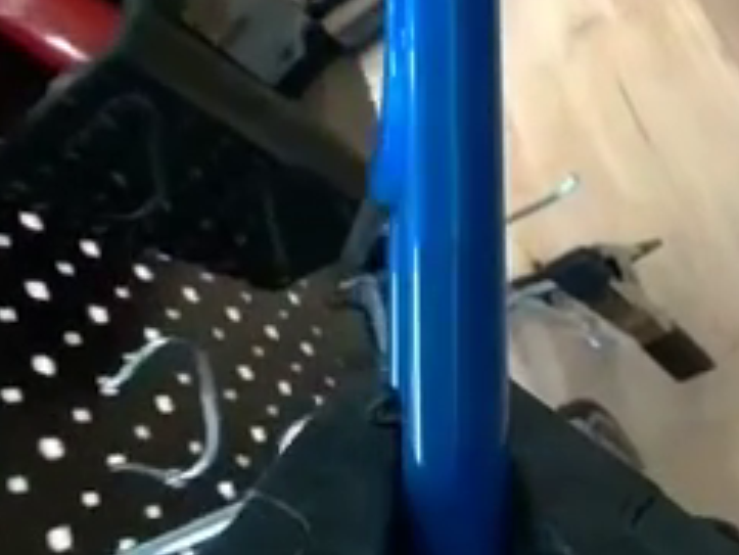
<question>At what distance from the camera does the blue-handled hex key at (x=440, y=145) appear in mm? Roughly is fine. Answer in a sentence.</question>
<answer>Seen from the camera, the blue-handled hex key at (x=440, y=145) lies at a depth of 85 mm.</answer>
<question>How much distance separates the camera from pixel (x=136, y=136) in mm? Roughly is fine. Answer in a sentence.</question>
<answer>The distance from the camera to pixel (x=136, y=136) comes out to 272 mm.</answer>
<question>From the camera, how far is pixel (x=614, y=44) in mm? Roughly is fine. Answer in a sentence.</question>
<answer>Seen from the camera, pixel (x=614, y=44) lies at a depth of 613 mm.</answer>
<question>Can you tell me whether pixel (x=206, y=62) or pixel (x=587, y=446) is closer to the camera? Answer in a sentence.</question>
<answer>In the depth comparison of pixel (x=206, y=62) and pixel (x=587, y=446), the closer one is pixel (x=587, y=446).</answer>
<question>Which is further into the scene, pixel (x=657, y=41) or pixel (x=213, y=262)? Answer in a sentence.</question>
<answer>Of pixel (x=657, y=41) and pixel (x=213, y=262), the one with the larger depth is pixel (x=657, y=41).</answer>
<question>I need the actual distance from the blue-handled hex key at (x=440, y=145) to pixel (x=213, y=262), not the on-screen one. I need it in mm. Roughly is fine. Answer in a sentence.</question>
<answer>The real-world distance between the blue-handled hex key at (x=440, y=145) and pixel (x=213, y=262) is approximately 266 mm.</answer>
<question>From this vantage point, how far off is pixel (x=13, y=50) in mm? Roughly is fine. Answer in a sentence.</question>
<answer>In camera coordinates, pixel (x=13, y=50) has a depth of 303 mm.</answer>
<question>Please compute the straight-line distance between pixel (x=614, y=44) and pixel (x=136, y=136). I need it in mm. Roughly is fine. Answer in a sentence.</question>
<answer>The distance of pixel (x=614, y=44) from pixel (x=136, y=136) is about 417 mm.</answer>
